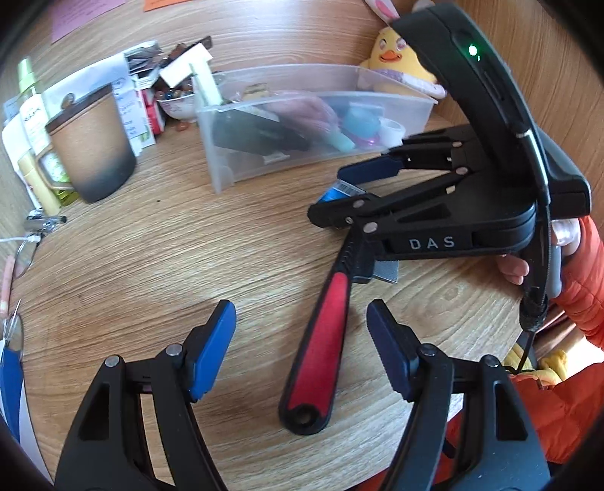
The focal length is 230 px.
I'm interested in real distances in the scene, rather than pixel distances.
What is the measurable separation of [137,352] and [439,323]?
7.60 inches

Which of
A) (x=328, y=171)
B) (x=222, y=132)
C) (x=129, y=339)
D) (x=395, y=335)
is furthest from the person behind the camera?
(x=328, y=171)

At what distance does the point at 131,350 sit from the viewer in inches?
4.13

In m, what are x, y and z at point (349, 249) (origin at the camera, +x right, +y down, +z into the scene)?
(0.030, 0.003, 0.145)

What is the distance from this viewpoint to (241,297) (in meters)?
0.14

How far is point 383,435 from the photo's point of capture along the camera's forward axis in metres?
0.09

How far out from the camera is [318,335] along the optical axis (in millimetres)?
110

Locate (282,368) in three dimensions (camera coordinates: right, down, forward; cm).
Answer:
(-1.1, 6.6, 11.1)

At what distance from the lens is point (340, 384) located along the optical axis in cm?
10.6

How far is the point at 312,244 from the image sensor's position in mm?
161

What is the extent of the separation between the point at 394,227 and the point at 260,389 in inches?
4.09

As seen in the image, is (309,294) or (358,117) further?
(358,117)

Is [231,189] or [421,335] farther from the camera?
[231,189]

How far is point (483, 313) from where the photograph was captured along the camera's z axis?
12.8 cm

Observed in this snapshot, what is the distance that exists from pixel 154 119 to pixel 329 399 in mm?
348

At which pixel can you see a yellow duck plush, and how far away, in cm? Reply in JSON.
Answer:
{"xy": [400, 60], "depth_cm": 28.1}

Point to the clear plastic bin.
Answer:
(227, 166)

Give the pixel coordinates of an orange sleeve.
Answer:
[581, 295]

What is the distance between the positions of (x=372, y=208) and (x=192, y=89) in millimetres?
292

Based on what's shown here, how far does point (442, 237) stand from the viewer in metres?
0.08
